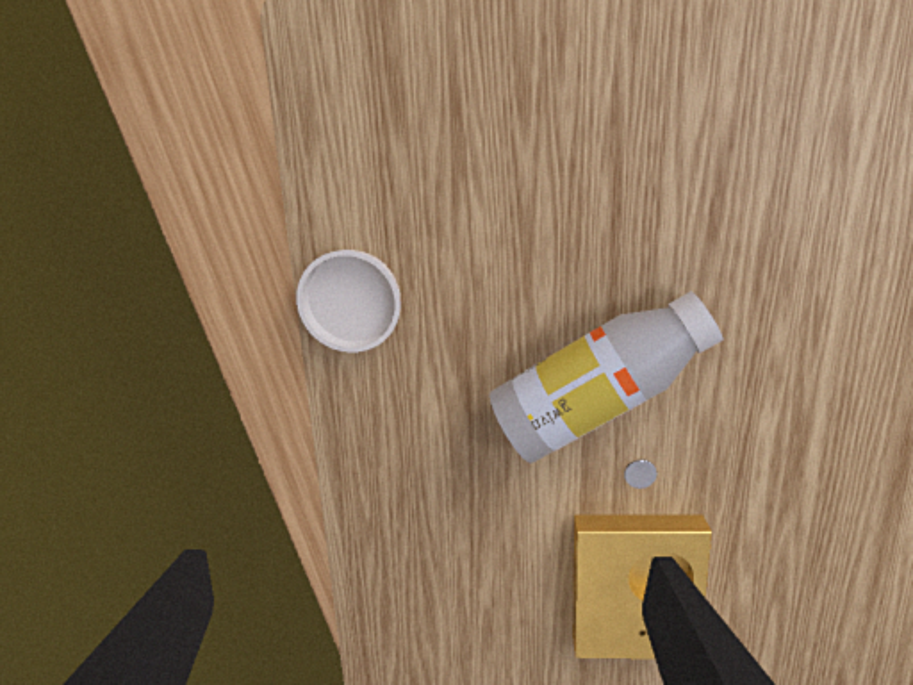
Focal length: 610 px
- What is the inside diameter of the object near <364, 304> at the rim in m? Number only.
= 0.053
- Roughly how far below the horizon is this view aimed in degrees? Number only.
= 71
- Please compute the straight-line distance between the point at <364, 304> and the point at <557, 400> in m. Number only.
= 0.121
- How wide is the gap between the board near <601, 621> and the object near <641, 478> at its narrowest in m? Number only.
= 0.020
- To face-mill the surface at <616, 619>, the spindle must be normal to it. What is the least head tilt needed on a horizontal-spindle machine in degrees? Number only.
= 90
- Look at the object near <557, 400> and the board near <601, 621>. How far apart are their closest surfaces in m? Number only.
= 0.060
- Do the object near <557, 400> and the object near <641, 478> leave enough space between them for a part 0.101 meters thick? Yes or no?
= No
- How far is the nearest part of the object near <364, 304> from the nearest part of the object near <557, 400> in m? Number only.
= 0.064
